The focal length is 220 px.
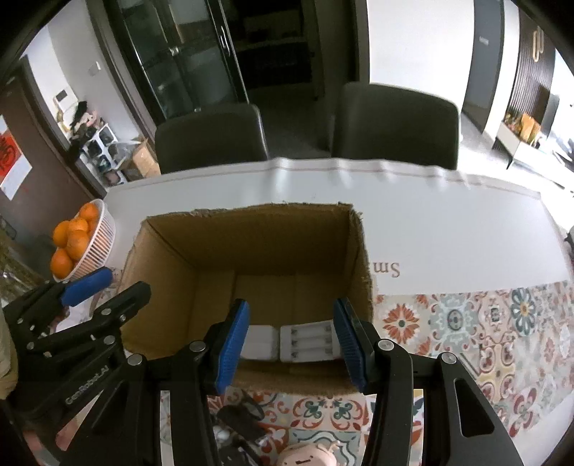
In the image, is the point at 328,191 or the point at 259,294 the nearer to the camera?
the point at 259,294

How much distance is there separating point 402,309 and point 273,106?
2.550 metres

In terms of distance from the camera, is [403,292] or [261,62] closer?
[403,292]

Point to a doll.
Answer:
(309,455)

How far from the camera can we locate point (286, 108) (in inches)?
81.61

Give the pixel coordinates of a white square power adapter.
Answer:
(260, 342)

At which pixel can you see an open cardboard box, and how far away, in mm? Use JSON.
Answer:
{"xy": [172, 287], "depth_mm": 265}

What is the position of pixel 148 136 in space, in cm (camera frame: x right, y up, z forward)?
(-108.1, 84.1, 127.8)

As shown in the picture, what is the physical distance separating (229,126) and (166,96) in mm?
1230

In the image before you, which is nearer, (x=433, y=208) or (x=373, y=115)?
(x=433, y=208)

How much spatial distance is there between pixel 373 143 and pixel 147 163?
165.1 centimetres

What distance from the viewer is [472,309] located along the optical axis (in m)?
0.243

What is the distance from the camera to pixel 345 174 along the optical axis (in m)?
0.421

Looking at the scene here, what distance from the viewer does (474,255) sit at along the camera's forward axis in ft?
0.939

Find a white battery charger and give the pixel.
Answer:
[309, 341]

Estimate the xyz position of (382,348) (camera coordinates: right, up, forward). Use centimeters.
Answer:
(3.5, -3.8, 7.2)

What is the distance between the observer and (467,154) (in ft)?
4.814

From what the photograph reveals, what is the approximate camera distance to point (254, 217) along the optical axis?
203mm

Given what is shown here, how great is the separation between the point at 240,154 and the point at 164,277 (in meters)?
0.374

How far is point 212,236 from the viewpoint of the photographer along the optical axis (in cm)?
23.6

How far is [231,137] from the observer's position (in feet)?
1.587
